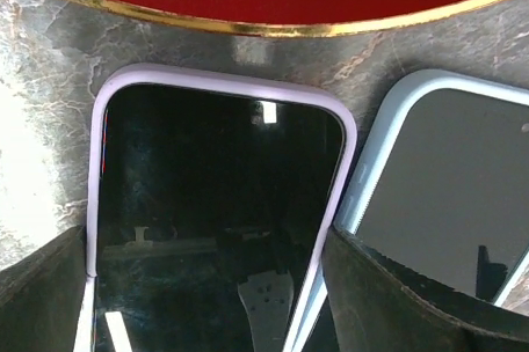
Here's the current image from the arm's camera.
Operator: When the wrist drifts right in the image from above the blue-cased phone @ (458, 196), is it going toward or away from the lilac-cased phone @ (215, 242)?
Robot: away from
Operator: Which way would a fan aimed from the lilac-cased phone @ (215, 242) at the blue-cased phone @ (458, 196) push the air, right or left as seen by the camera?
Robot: right
